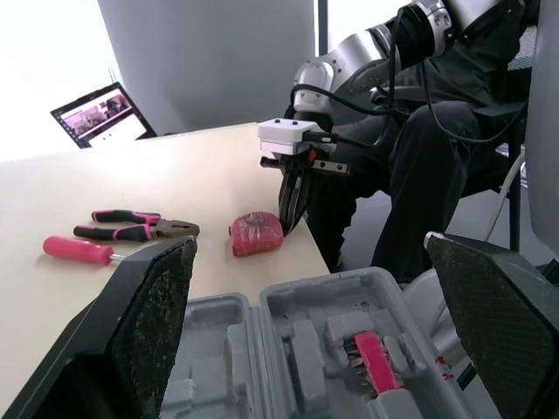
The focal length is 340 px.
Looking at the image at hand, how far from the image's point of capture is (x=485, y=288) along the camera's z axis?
76mm

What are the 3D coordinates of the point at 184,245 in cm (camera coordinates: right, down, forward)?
(-2.6, 1.0, 9.5)

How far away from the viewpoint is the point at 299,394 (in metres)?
0.23

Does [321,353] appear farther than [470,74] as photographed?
No

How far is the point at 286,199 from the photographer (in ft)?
1.26

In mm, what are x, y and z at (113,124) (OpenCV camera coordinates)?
(-460, -235, 954)

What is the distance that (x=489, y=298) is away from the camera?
7.4 cm

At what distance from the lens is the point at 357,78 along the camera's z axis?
0.38 meters

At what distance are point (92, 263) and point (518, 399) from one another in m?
0.38

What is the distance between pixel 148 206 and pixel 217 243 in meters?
0.13

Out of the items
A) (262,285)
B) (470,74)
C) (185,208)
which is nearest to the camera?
(262,285)

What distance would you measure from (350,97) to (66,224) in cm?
37.8

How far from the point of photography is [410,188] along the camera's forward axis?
0.80 metres

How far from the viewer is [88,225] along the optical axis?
1.382ft

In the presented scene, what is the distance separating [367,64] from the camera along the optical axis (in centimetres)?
36.9

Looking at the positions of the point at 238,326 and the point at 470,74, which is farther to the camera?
the point at 470,74

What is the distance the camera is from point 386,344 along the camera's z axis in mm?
245

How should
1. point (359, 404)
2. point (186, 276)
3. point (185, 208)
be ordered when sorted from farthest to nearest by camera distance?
1. point (185, 208)
2. point (359, 404)
3. point (186, 276)

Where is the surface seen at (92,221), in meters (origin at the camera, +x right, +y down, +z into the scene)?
(-0.233, 0.015, 0.429)

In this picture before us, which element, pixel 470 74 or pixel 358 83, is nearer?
pixel 358 83

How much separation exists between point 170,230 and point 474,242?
345 millimetres

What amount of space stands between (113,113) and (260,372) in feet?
3.10

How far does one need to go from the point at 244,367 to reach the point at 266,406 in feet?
0.10
